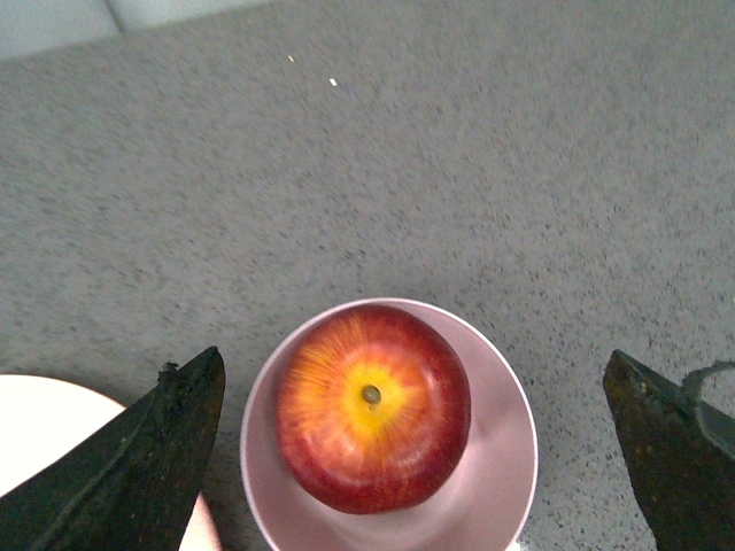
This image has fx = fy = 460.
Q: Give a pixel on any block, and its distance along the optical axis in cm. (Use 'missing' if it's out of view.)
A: missing
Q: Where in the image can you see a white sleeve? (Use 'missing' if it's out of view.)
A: missing
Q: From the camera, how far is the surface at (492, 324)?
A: 25.8 cm
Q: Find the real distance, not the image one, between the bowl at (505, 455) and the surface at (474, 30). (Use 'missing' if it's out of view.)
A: 33.9 cm
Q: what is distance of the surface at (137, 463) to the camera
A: 6.8 cm
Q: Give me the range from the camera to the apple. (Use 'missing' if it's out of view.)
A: 16.1 cm
